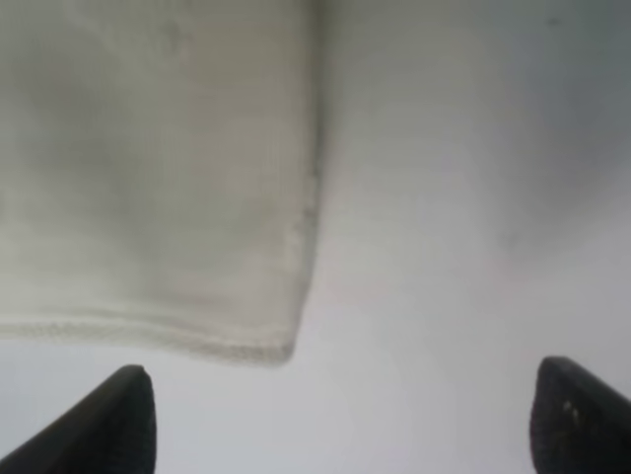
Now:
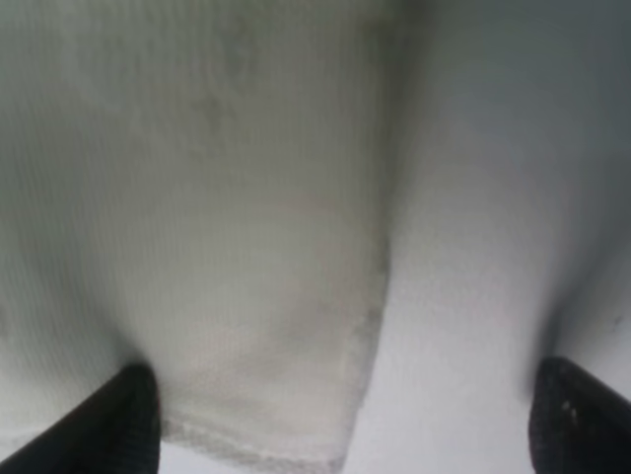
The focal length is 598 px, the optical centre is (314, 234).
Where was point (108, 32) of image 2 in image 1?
out of view
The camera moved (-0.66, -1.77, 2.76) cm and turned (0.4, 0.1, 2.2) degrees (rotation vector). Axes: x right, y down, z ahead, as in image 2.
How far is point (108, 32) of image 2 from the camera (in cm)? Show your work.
Match in image 1: out of view, so can't triangulate
Depth ≈ 8.6 cm
